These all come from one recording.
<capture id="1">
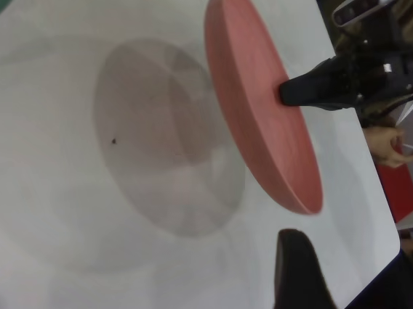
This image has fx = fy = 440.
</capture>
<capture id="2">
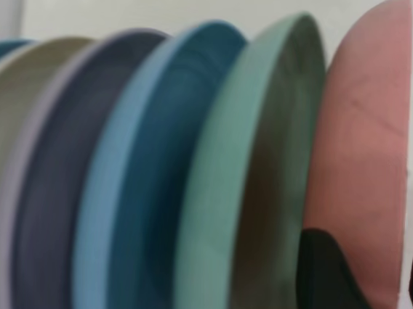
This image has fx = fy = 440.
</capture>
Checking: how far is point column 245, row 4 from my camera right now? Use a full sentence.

Point column 245, row 4 appears at a camera distance of 35.2 cm.

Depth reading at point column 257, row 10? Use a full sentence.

The distance between the lens and point column 257, row 10 is 34.8 cm.

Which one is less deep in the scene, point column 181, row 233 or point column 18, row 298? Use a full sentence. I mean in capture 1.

Of point column 181, row 233 and point column 18, row 298, the camera is closer to point column 18, row 298.

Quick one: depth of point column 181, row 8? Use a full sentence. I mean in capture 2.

From the lens, point column 181, row 8 is about 37.9 cm away.

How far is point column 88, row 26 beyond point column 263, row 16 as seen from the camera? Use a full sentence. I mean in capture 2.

Relative to the camera, point column 88, row 26 is deeper than point column 263, row 16 by 7.4 cm.

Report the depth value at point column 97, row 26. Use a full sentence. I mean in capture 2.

In camera coordinates, point column 97, row 26 has a depth of 41.6 cm.

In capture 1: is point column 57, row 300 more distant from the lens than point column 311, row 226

No

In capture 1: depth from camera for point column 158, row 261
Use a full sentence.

Seen from the camera, point column 158, row 261 lies at a depth of 31.8 cm.

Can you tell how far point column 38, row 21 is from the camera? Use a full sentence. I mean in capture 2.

Relative to the camera, point column 38, row 21 sits at a depth of 44.8 cm.

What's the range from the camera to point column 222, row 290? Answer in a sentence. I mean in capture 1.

The camera's distance to point column 222, row 290 comes out to 34.5 cm.

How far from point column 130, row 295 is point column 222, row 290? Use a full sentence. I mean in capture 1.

Between point column 222, row 290 and point column 130, row 295, the distance is 8.0 cm.

